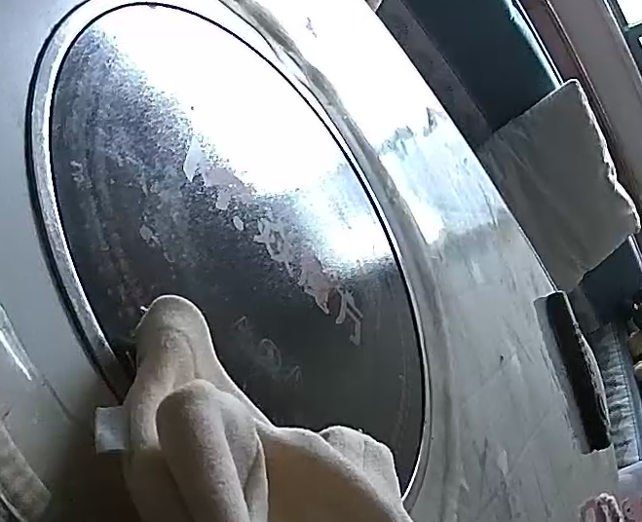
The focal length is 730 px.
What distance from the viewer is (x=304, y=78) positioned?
38.4cm

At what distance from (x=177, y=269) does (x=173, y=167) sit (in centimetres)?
4.2

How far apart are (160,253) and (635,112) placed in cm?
301.5

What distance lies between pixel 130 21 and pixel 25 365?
15.7 cm

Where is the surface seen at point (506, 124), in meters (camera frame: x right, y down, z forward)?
(0.534, -0.406, 2.026)

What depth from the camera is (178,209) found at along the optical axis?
0.241 metres

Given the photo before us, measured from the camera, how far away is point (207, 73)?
0.972ft

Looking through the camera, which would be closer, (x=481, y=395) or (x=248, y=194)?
(x=248, y=194)

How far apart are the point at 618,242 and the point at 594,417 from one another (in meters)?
1.665

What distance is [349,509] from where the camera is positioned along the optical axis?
0.644ft

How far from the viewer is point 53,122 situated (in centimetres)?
20.4

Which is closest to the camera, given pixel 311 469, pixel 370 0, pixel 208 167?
pixel 311 469

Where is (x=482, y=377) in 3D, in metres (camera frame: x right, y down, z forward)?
(0.101, 0.069, 0.438)

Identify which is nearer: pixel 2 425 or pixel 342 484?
pixel 2 425

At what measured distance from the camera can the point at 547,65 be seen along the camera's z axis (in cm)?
203.7

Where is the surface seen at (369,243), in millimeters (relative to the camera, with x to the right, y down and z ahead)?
(24, -9, 365)

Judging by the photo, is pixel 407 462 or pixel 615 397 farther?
pixel 615 397

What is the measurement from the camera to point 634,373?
2.337 m

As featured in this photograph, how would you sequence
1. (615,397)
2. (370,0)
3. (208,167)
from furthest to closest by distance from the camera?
(615,397) > (370,0) > (208,167)

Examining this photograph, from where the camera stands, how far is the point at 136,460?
141 millimetres

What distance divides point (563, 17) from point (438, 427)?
2589 mm

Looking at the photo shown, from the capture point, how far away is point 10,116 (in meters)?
0.189

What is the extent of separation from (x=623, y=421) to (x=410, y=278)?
6.840ft
